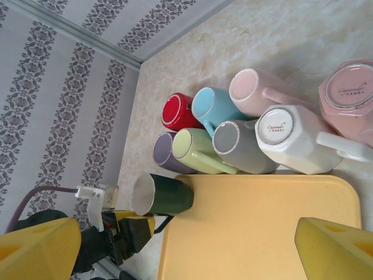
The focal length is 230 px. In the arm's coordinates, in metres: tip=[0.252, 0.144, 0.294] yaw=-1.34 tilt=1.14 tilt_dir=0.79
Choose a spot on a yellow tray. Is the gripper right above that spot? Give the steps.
Yellow tray: at (262, 233)
Where the gripper would land: (371, 239)
Offset right in the picture ≈ -0.138 m
Offset up in the picture ≈ 0.011 m
Picture right, in the arm's axes = (cos(yaw), sin(yaw)) = (cos(-1.34), sin(-1.34)) = (0.229, -0.973)
Picture up, in the arm's axes = (-sin(yaw), cos(yaw)) = (0.973, 0.229)
Move = offset right × picture right + offset up × picture up = -0.138 × (0.229, -0.973) + 0.011 × (0.973, 0.229) = (-0.021, 0.137) m
Goal = tip + move = (0.252, 0.144) + (-0.021, 0.137) = (0.231, 0.281) m
Length of the move = √((-0.021)² + 0.137²) = 0.139 m
Lined up (within 0.02 m)? 0.139 ≥ 0.02, so no
